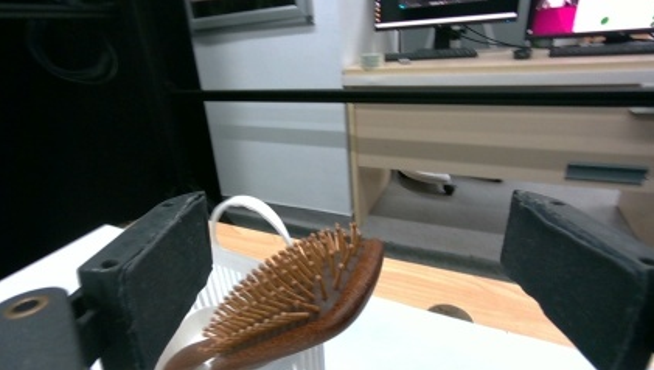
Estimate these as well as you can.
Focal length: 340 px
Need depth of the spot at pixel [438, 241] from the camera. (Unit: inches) 58.3 in or so.
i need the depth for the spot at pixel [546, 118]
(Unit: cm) Looks like 112.7 cm.
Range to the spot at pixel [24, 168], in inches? 45.8 in, roughly.
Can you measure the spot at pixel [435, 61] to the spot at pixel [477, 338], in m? ~1.226 m
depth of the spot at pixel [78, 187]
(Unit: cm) It's 132.0 cm away.
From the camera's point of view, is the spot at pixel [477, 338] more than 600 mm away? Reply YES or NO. NO
